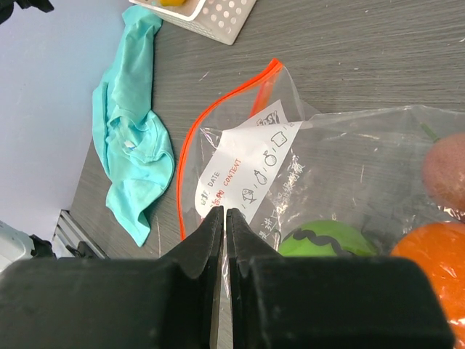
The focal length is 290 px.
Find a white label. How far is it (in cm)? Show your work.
Position in the image: (236, 179)
Edges: (217, 147), (275, 176)
Apparent size = √((275 - 217)² + (176 - 147)²) = 65 px
Physical size ≈ 5.1 cm
Depth = focal length × physical size / apparent size = 290 × 5.1 / 65 = 22.8 cm
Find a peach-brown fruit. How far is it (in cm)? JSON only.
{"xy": [445, 161], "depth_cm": 18.3}
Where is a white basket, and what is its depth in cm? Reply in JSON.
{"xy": [219, 19], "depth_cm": 39.7}
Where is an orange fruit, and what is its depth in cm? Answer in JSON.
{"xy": [434, 245], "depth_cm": 16.9}
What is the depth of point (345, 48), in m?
0.30
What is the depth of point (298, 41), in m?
0.35
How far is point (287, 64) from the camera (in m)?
0.36
